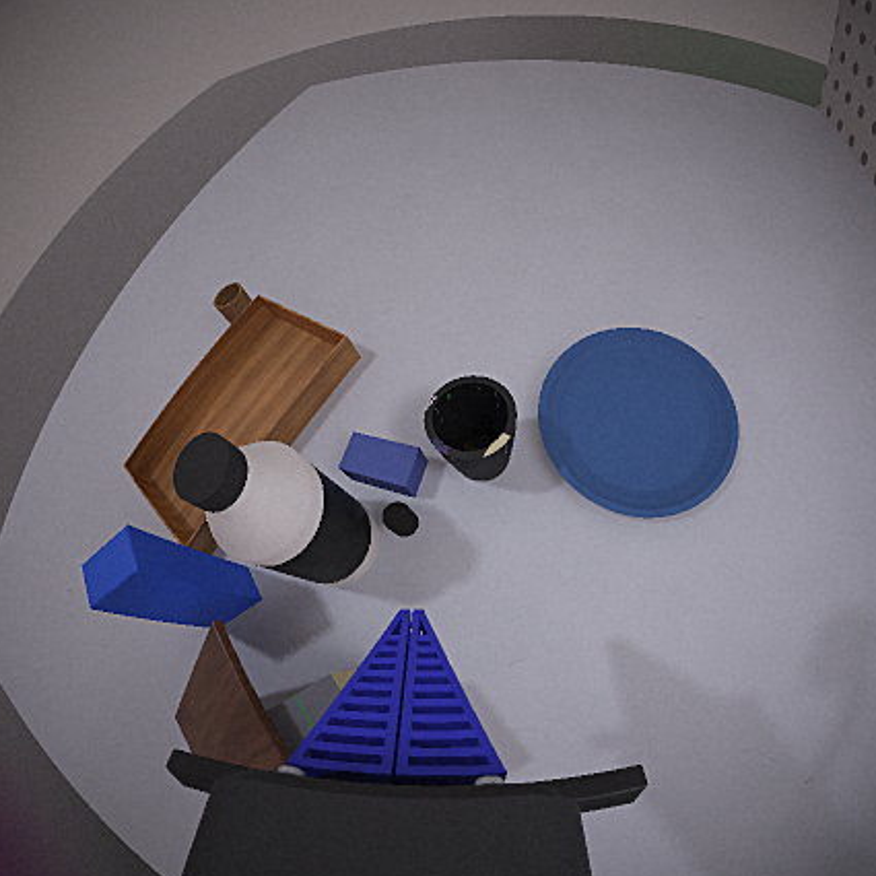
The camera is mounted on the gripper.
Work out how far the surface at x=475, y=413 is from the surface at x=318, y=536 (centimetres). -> 12 centimeters.
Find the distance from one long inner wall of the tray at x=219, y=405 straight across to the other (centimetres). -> 11 centimeters.
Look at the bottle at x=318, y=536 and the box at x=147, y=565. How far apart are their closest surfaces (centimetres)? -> 4 centimeters.
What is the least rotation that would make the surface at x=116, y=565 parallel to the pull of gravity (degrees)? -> 90°.
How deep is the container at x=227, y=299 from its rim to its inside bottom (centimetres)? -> 3 centimeters.
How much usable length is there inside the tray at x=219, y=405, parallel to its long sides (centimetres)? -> 19 centimeters.
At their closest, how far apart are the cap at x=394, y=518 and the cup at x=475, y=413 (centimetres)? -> 3 centimeters.
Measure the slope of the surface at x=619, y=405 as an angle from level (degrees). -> 0°.
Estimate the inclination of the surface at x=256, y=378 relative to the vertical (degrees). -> 90°.
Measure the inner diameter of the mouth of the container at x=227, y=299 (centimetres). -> 3 centimeters.
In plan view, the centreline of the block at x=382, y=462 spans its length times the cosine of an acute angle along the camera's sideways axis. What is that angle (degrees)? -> 19°.
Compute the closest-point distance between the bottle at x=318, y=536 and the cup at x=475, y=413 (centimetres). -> 5 centimeters.
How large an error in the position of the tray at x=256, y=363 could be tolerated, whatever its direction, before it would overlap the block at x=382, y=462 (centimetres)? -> 5 centimeters.
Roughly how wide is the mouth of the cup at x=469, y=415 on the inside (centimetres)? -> 4 centimeters.
